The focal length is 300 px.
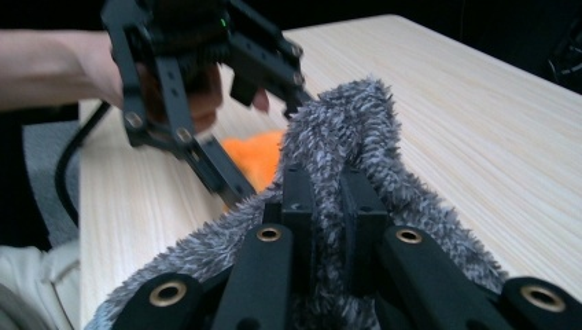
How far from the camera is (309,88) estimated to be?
404mm

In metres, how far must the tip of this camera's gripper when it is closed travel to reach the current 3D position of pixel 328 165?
0.023

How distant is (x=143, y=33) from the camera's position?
0.153m

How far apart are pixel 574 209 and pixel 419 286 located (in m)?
0.303

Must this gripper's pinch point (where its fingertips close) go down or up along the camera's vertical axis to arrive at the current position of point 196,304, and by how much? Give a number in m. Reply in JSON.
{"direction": "down", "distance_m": 0.019}

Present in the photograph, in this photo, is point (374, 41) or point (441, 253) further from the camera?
point (374, 41)

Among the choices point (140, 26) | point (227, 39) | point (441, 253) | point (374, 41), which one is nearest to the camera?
point (441, 253)

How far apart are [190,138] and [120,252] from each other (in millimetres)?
137

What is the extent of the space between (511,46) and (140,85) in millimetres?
1686

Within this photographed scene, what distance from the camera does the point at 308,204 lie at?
0.075 meters

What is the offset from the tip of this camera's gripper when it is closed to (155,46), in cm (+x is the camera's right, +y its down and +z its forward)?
(-7.8, -6.8, 4.1)

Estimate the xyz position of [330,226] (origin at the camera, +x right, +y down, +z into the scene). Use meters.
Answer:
(0.011, 0.017, 0.083)

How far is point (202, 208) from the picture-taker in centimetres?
25.3

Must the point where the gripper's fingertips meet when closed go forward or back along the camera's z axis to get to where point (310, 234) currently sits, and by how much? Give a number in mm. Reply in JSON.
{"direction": "back", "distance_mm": 40}

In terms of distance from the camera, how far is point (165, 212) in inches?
9.81

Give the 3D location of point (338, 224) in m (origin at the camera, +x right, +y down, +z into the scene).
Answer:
(0.013, 0.017, 0.083)

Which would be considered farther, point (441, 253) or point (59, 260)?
point (59, 260)

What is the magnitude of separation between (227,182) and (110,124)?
0.273 meters

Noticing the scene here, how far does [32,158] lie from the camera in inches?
49.39

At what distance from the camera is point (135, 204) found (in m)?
0.255

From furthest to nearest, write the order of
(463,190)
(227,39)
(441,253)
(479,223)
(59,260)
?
1. (59,260)
2. (463,190)
3. (479,223)
4. (227,39)
5. (441,253)

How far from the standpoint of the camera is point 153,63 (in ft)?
0.512

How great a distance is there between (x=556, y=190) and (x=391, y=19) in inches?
18.78

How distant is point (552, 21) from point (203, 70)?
1648 mm

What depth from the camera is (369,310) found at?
0.247 feet

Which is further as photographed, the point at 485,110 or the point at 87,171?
the point at 485,110

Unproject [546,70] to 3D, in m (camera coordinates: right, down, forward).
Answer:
(1.171, -0.428, 1.353)
